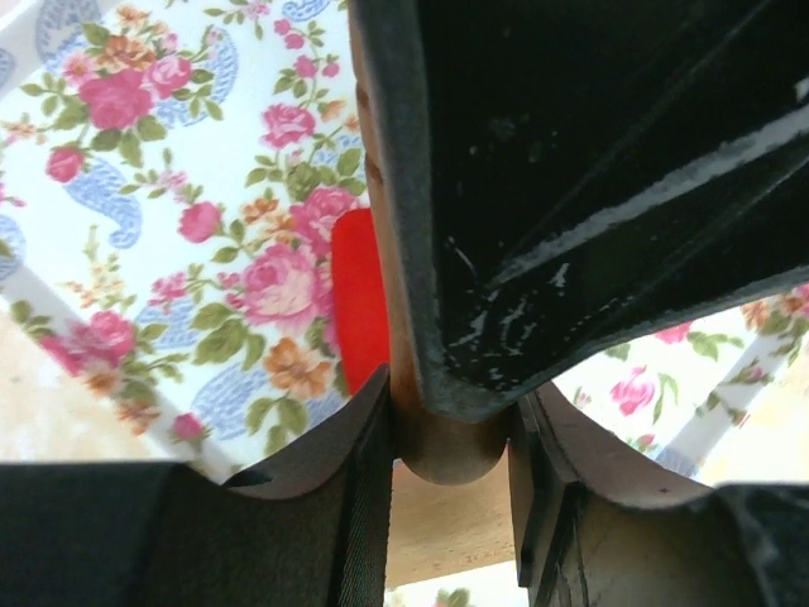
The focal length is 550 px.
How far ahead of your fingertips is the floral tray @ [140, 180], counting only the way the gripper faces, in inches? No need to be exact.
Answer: 3 inches
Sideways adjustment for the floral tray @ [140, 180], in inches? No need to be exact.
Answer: left: 5 inches
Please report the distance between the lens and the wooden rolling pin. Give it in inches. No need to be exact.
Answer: 5 inches
